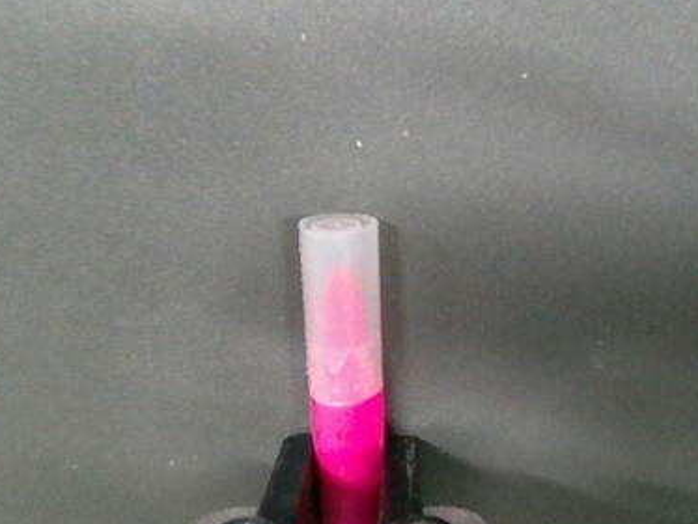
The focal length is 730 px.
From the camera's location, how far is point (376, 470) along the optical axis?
0.150 m

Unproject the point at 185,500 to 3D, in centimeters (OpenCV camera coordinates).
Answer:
(-3.7, 5.4, 16.7)

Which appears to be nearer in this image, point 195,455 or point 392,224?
point 392,224

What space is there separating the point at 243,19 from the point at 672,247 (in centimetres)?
9.1

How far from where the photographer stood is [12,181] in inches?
5.88

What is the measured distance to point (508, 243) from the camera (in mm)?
139

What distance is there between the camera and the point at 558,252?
5.43 inches

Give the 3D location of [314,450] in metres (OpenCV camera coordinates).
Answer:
(-0.007, 0.040, 0.155)

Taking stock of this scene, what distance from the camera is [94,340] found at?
0.158 meters

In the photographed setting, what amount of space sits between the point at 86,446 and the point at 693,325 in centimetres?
13.2

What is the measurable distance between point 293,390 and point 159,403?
0.030 m

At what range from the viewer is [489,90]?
5.13 inches

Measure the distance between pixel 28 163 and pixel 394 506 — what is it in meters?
0.098

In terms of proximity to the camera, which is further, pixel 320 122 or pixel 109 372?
pixel 109 372

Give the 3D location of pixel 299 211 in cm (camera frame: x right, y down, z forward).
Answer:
(-0.9, -1.0, 14.3)

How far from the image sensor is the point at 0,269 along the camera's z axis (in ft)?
0.512

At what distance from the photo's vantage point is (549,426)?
0.149 metres

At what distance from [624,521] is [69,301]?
0.127 metres

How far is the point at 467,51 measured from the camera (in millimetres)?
129

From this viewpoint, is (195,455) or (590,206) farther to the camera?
(195,455)

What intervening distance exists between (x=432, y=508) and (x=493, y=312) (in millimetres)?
47
